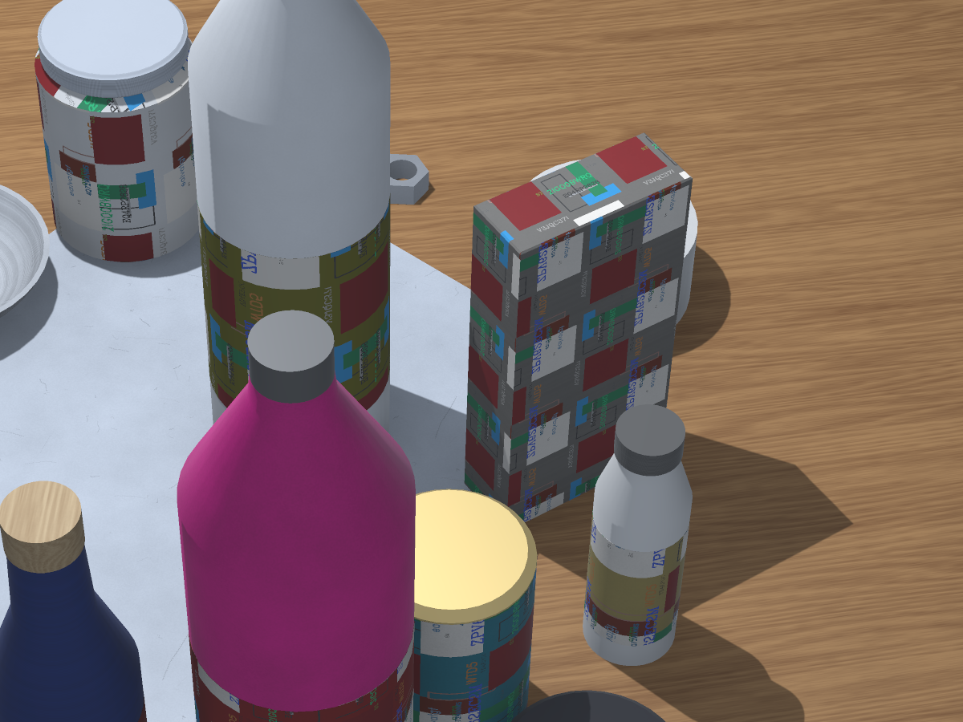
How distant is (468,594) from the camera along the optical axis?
3.538 feet

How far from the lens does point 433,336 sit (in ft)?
4.382

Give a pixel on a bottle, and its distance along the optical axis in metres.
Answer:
(638, 540), 1.128 metres

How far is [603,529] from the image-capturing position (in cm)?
113.6

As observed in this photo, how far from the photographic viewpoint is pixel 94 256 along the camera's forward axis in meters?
1.360

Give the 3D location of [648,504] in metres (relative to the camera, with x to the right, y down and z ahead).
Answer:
(0.072, 0.062, 1.117)

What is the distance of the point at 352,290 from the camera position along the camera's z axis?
1177mm

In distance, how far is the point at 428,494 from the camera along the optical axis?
1116mm

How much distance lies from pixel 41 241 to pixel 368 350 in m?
0.222

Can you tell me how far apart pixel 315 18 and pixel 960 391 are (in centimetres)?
42.4

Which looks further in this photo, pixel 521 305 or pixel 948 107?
pixel 948 107

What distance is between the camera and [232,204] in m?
1.136

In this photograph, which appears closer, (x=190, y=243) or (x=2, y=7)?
(x=190, y=243)

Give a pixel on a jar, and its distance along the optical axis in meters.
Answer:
(118,126), 1.292 meters

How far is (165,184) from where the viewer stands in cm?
133.1

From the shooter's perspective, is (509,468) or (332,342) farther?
(509,468)

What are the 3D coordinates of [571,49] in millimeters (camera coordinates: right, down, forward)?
(52, -181, 1503)

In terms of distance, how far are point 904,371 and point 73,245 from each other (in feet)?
1.440

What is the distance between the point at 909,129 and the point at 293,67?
493mm
